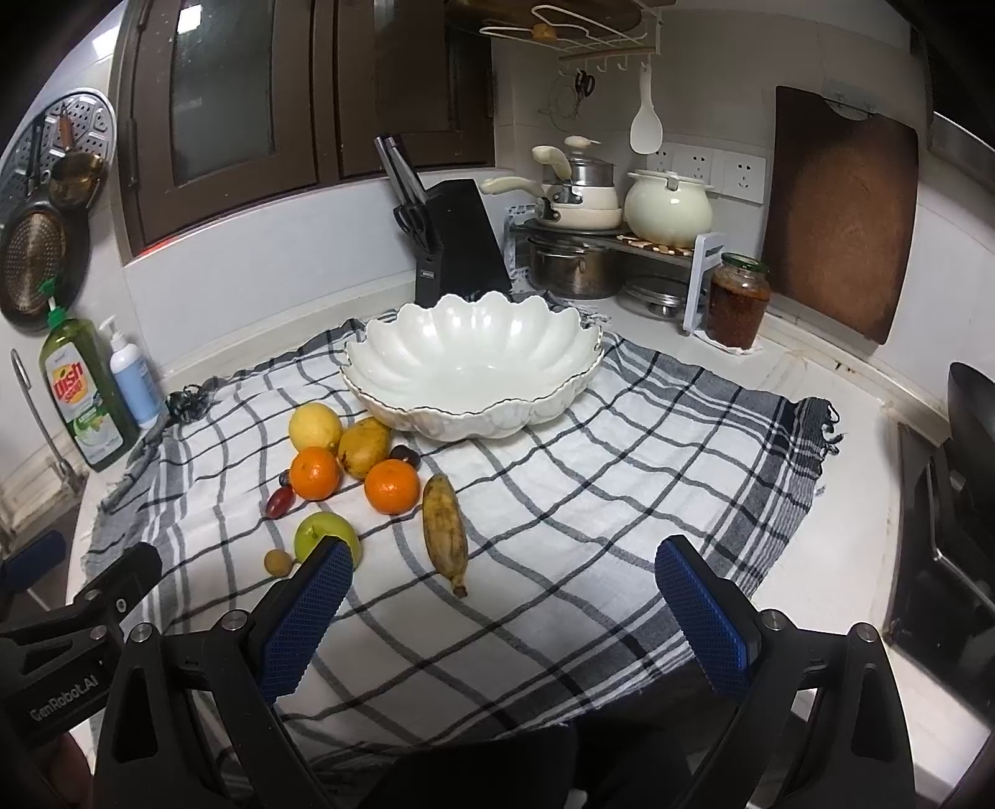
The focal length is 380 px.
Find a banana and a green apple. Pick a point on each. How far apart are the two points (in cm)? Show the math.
Banana: pixel (440, 512), depth ≈ 27.3 cm
Green apple: pixel (326, 523), depth ≈ 24.2 cm
Gap across the image ≈ 7.7 cm
Depth gap = 27.3 − 24.2 = 3.1 cm
Straight-line distance = √(gap across the image² + depth gap²) = √(7.7² + 3.1²) = 8.3 cm
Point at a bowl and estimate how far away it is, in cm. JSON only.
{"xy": [458, 369], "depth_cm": 48.0}
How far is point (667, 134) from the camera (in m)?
0.540
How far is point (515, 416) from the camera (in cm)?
31.3
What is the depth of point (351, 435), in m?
0.332
